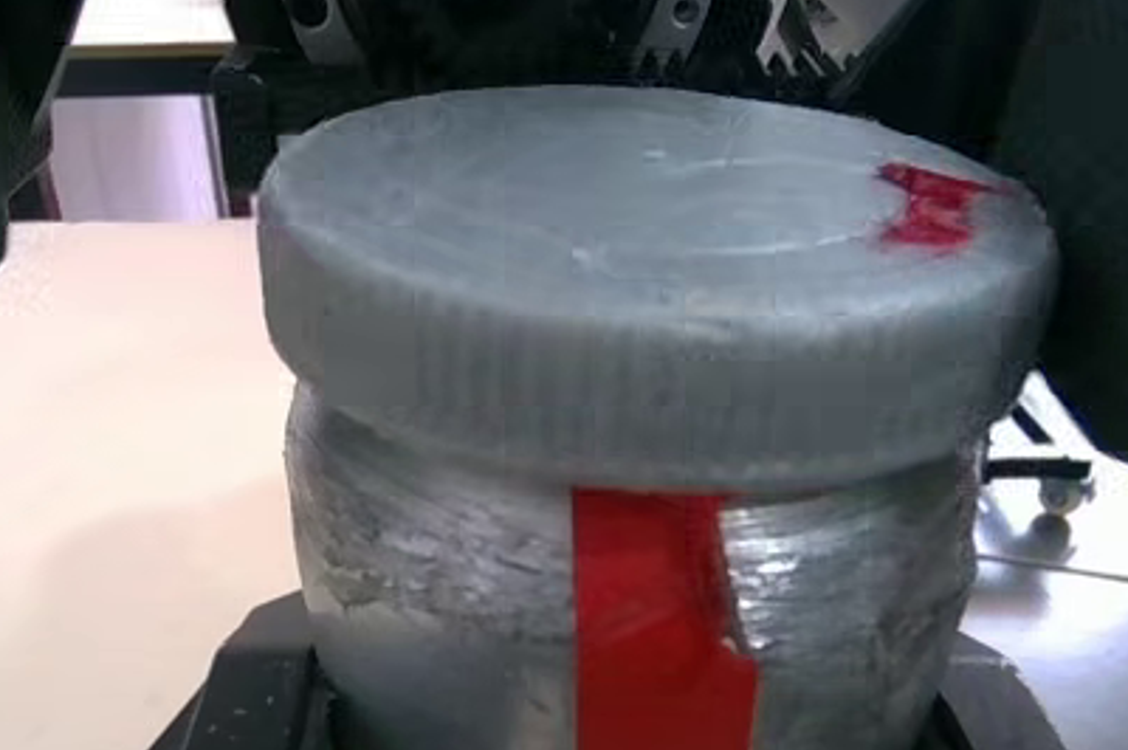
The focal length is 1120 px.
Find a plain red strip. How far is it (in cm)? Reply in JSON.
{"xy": [664, 689], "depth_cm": 6.0}
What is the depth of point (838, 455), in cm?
5.6
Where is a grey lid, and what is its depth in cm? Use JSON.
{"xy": [638, 289], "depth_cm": 5.4}
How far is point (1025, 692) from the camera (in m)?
0.073
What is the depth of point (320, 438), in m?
0.065
